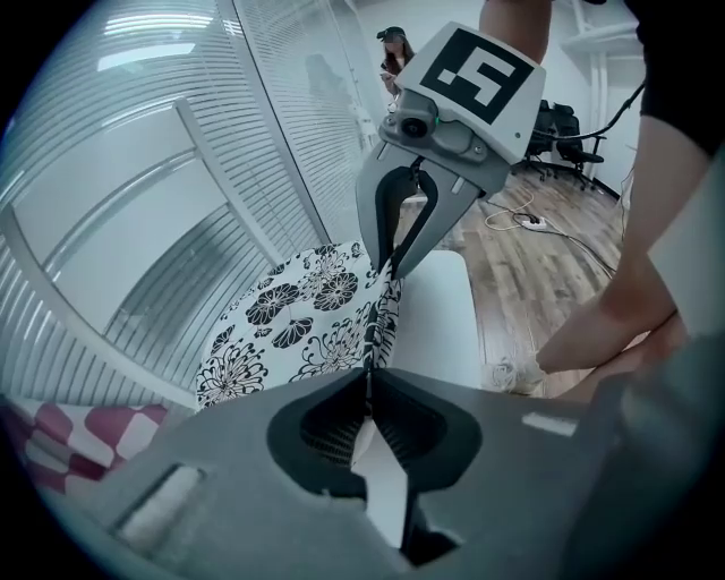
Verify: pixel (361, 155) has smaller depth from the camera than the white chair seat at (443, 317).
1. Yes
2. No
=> 2
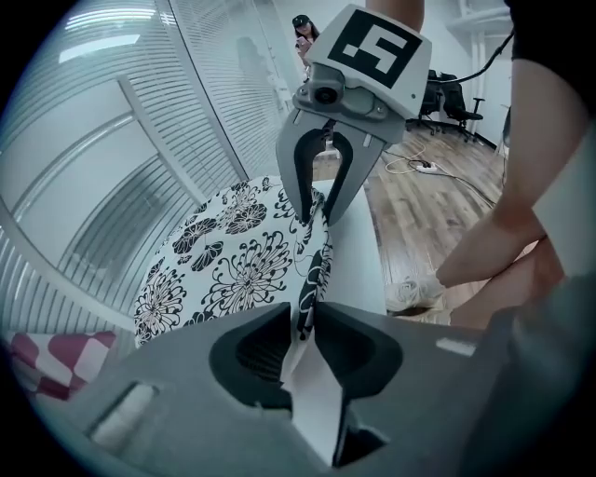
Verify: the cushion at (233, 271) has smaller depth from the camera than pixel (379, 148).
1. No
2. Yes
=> 1
